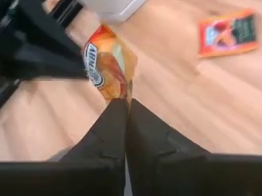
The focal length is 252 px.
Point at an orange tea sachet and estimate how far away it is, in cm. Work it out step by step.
Location: (108, 67)
Edge pixels: (94, 84), (130, 49)
Span in pixels = sqrt((130 - 94)**2 + (84 - 49)**2) = 50 px
True span ~ 2.7 cm
Depth = focal length * true span / span in pixels = 252 * 2.7 / 50 = 13.6 cm
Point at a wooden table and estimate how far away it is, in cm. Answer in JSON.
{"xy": [178, 88], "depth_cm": 37.6}
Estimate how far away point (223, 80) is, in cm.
34.3
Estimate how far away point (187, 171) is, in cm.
4.7
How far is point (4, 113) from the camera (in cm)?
61.9
